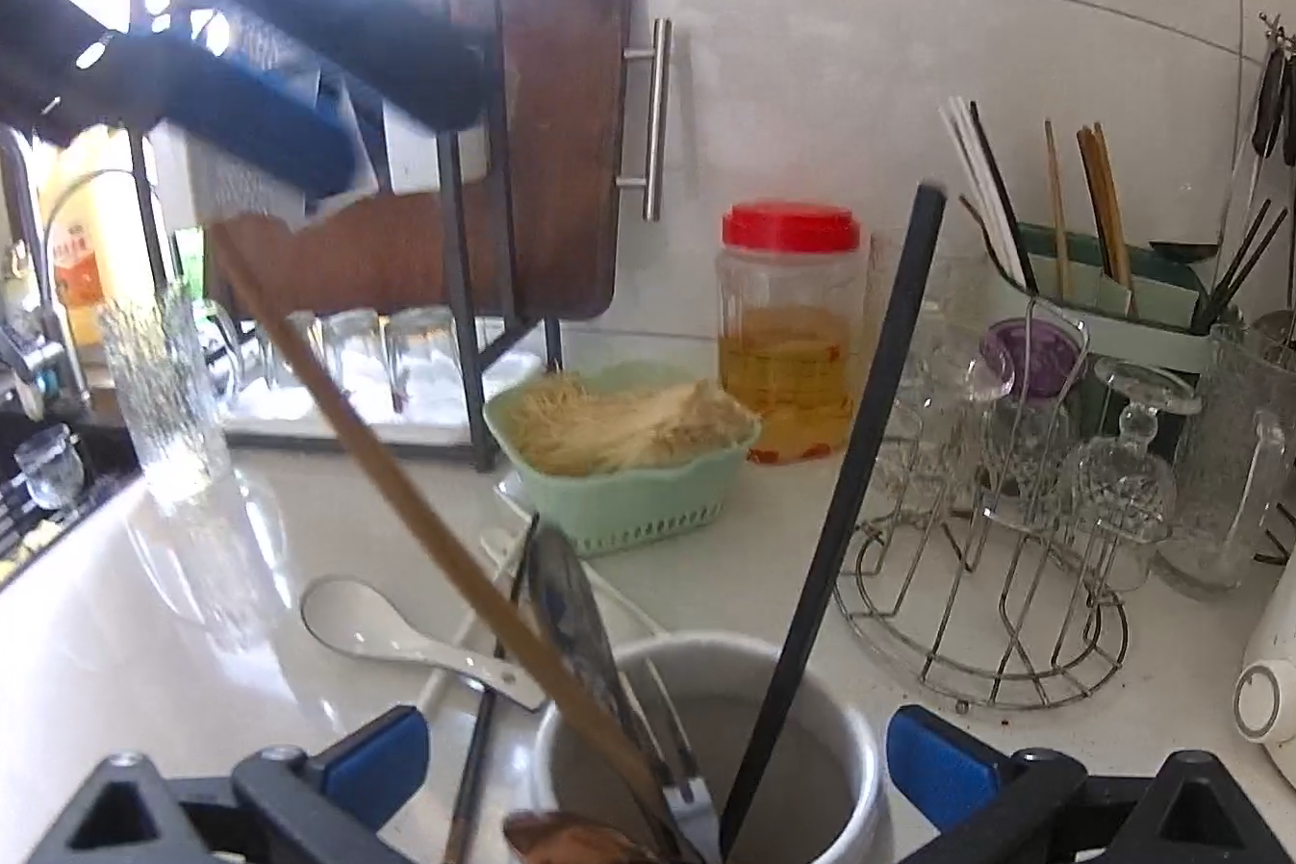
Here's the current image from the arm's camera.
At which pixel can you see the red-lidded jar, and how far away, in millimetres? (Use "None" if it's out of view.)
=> (x=791, y=331), 443 millimetres
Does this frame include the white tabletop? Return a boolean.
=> True
